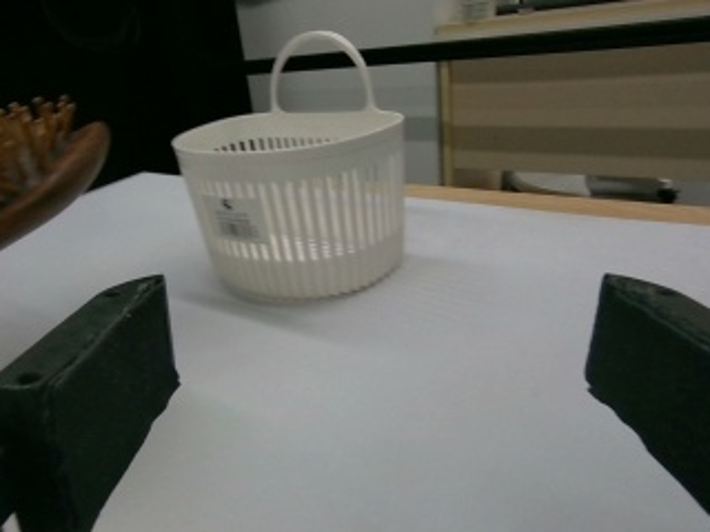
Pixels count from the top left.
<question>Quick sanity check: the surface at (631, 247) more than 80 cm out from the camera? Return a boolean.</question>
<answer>false</answer>
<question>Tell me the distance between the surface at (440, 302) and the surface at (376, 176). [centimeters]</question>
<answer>8.5</answer>
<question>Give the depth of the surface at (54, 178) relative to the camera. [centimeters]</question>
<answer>18.6</answer>
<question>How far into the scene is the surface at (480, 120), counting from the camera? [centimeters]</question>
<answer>143.3</answer>
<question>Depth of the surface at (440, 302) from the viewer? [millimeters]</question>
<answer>295</answer>
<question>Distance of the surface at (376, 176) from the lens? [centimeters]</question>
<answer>28.8</answer>
